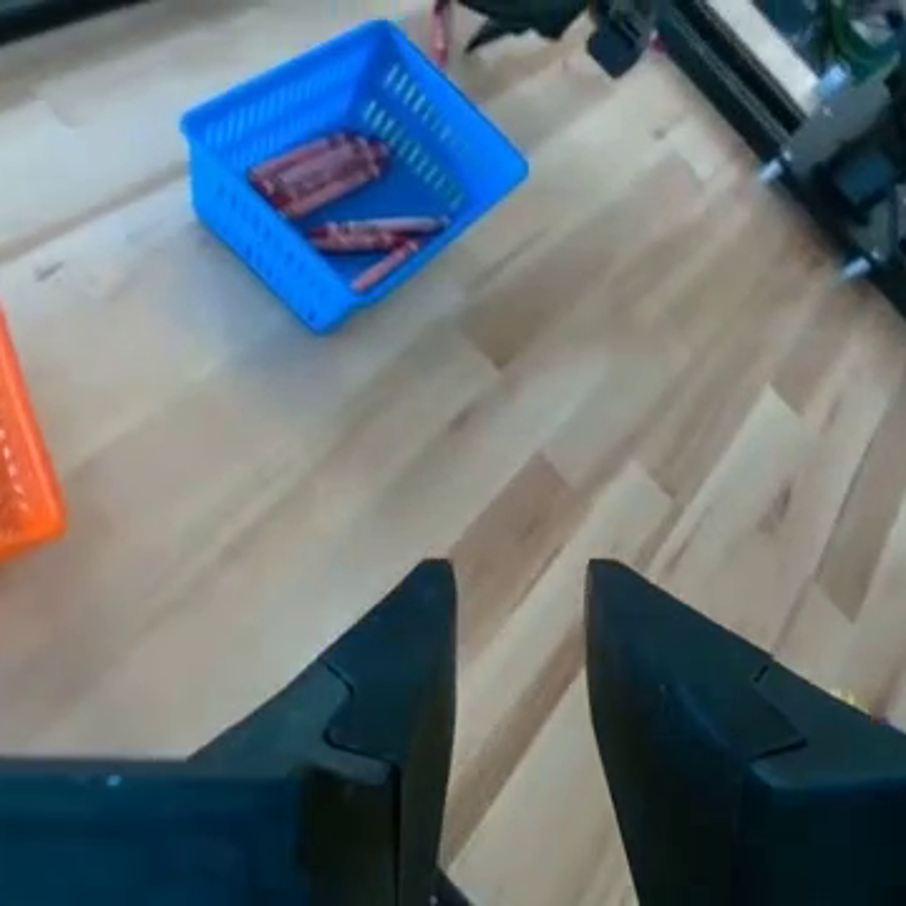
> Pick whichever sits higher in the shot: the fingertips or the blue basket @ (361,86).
The blue basket @ (361,86) is higher in the shot.
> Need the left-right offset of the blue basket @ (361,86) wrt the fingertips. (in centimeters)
For the blue basket @ (361,86): 6.2 centimeters left.
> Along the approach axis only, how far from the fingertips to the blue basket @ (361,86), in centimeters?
Estimated 39.6 centimeters.
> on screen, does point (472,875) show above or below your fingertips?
Point (472,875) appears below the fingertips in the 2D image.
